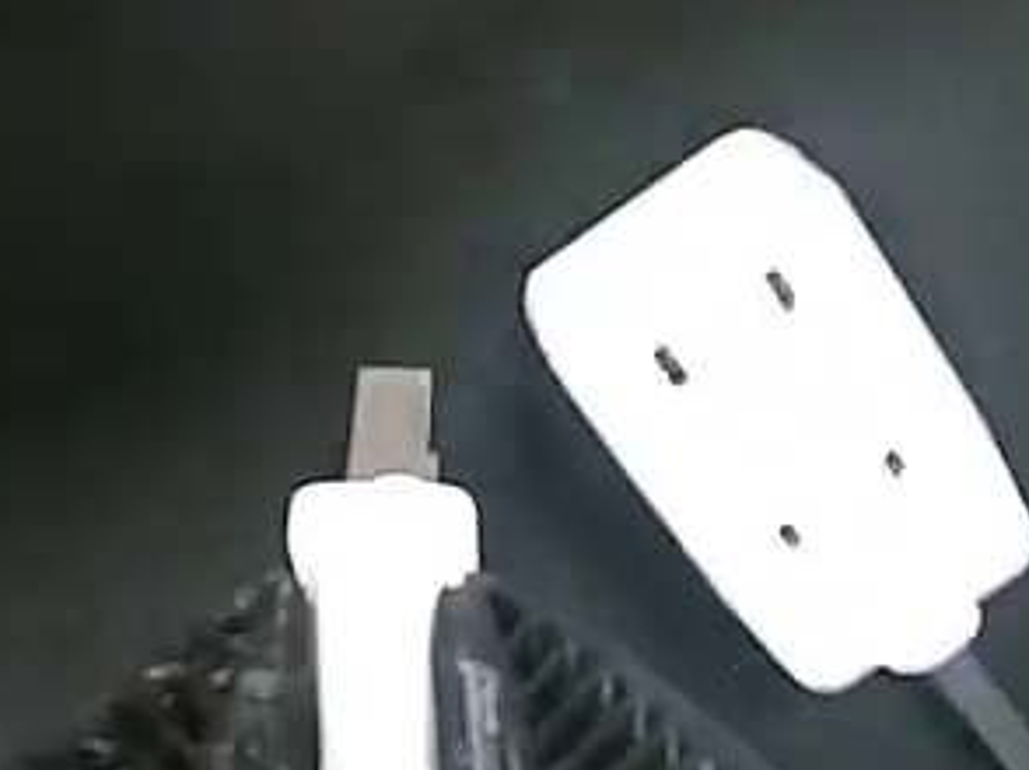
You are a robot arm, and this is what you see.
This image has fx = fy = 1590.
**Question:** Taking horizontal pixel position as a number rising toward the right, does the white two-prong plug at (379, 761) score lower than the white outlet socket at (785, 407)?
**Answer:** yes

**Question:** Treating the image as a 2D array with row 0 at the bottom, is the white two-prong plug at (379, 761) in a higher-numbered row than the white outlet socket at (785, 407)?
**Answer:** no

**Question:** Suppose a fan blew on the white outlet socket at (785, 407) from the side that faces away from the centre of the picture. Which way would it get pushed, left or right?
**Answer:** left

